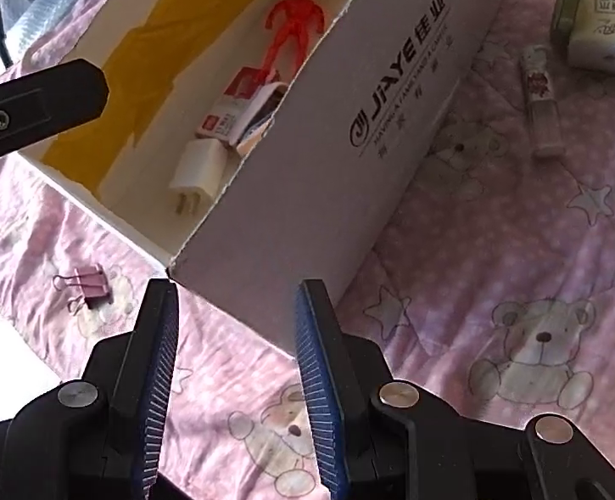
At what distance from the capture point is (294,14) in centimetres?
39.8

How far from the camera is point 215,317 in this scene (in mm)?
317

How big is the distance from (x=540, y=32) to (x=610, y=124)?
3.50 inches

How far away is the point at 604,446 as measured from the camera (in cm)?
19.9

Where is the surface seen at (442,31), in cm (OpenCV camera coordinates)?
(8.0, -11.9, 27.0)

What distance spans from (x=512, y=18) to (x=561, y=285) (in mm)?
197

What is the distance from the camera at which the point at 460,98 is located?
0.316m

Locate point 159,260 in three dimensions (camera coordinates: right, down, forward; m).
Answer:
(-0.057, 0.005, 0.196)

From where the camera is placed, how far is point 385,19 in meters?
0.229

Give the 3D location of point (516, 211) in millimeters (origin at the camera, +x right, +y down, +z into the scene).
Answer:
(114, -17, 270)

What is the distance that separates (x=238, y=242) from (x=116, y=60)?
237 mm

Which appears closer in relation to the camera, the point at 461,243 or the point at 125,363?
the point at 125,363

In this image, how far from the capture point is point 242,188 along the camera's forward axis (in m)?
0.196

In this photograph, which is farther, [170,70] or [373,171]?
[170,70]

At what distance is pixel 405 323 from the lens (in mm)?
269

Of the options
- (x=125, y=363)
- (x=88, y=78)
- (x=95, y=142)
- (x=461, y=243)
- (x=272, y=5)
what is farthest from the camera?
(x=272, y=5)

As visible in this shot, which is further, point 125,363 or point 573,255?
point 573,255

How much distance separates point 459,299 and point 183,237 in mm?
190

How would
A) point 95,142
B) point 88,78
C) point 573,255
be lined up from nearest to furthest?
1. point 88,78
2. point 573,255
3. point 95,142

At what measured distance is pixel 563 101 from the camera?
11.13 inches

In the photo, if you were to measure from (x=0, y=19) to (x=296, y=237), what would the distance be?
0.686 meters

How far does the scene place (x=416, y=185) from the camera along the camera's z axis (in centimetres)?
30.5

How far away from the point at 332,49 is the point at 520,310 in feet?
0.507
